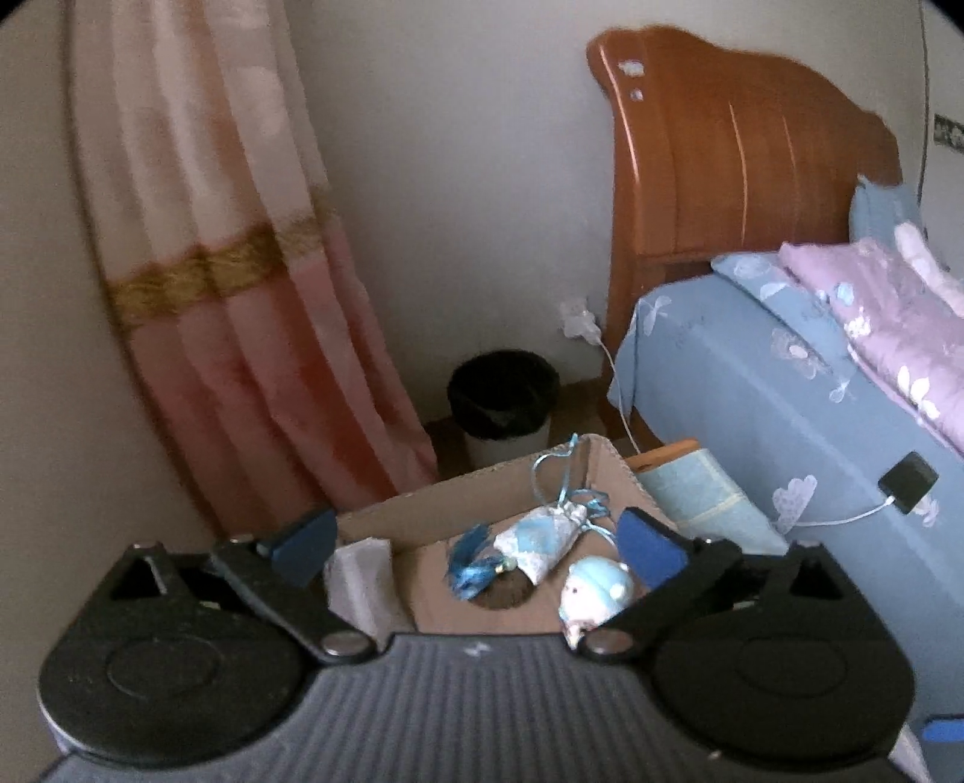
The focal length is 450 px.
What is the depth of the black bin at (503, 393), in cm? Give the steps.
Real size: about 25.0 cm
Opposite edges: (453, 418), (559, 389)
Size in the image = sqrt((559 - 453)^2 + (418 - 389)^2) = 110 px
Depth = focal length * real size / size in the image = 450 * 25.0 / 110 = 102.3 cm
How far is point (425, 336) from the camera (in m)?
1.047
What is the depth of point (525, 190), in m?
0.921
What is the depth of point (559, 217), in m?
0.988
